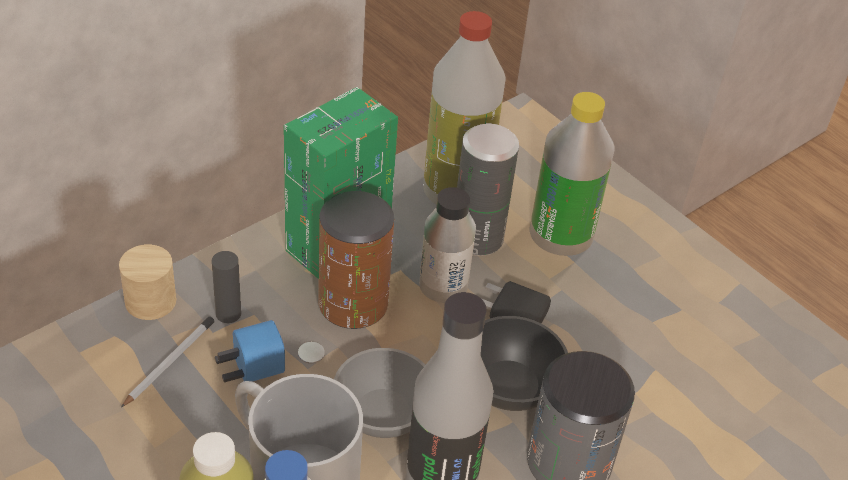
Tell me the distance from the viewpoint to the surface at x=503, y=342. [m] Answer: The depth is 1.134 m.
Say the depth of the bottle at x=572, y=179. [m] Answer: 1.168 m or so.
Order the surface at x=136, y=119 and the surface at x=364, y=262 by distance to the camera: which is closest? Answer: The surface at x=364, y=262 is closest.
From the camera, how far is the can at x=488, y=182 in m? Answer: The camera is 1.156 m from the can at x=488, y=182.
